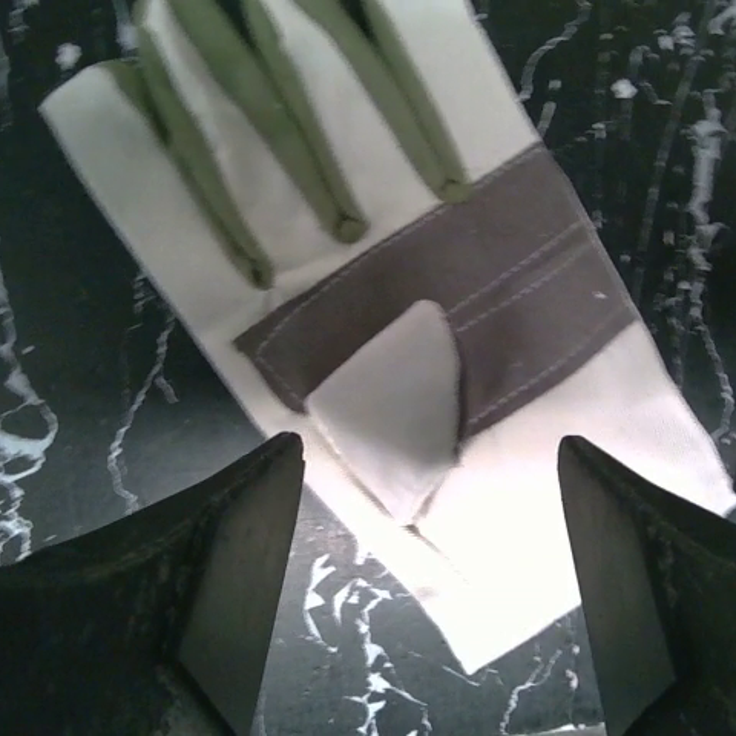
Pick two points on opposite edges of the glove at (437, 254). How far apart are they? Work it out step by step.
Physical span: about 14.1 cm
Edge pixels: (230, 387), (562, 175)
Apparent span = sqrt((562 - 230)^2 + (387 - 175)^2) = 394 px
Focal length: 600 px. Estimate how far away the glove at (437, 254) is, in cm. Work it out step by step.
Depth = focal length * physical span / apparent span = 600 * 14.1 / 394 = 21.5 cm
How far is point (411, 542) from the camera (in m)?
0.222
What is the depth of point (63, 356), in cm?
20.3
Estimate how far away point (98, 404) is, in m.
0.206
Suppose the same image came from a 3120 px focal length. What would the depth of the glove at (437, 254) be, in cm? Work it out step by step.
Depth = focal length * physical span / apparent span = 3120 * 14.1 / 394 = 111.7 cm
